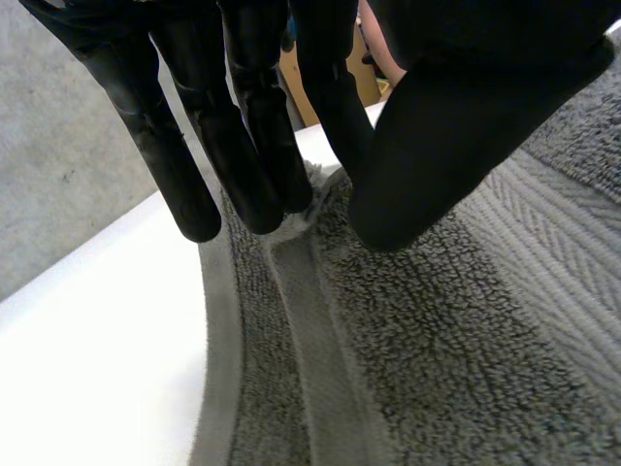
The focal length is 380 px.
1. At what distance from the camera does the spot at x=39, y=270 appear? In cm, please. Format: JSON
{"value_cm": 60.0}
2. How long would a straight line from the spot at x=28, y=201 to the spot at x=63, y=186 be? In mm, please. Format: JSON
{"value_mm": 60}
